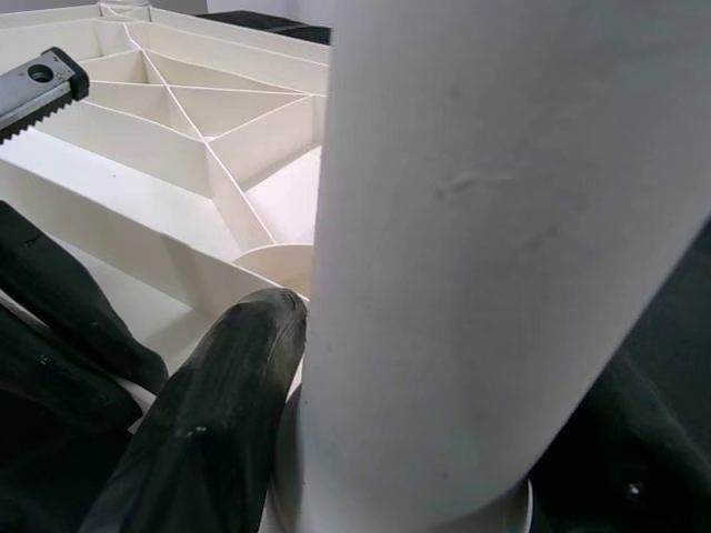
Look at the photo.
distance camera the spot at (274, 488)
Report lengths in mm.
70 millimetres from the camera.
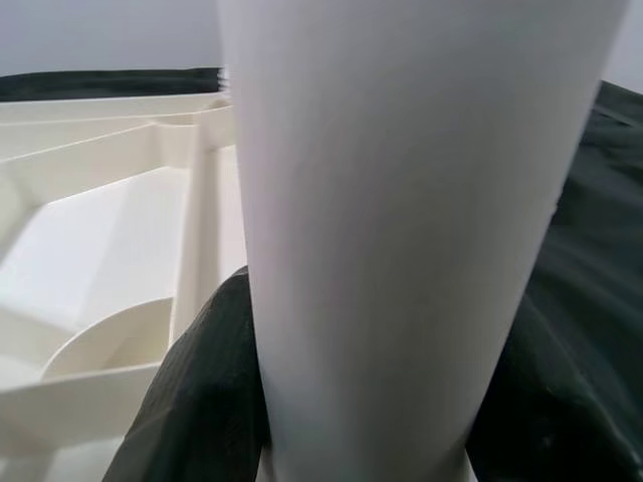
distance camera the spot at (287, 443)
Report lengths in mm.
62 millimetres from the camera.
